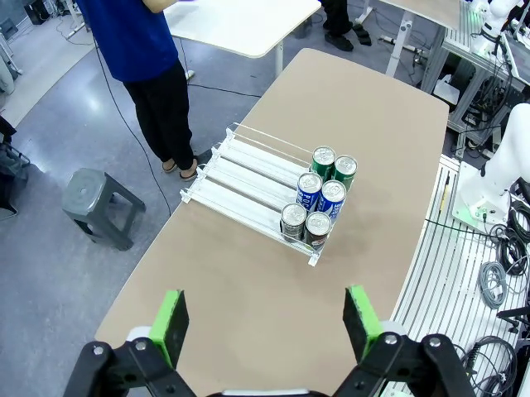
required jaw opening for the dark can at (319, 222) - 1.9 inches
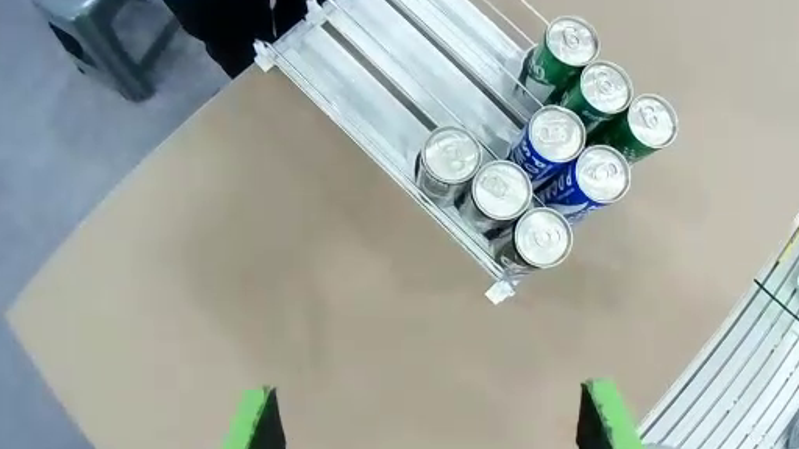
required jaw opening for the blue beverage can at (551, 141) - 2.6 inches
